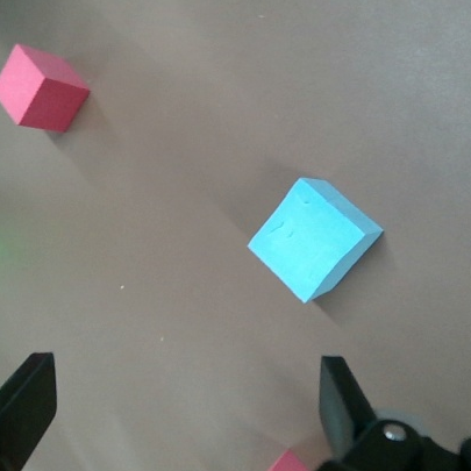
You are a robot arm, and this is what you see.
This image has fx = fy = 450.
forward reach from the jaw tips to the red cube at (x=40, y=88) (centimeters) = 29.7
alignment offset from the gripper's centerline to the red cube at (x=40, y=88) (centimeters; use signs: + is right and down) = -16.5, -13.8
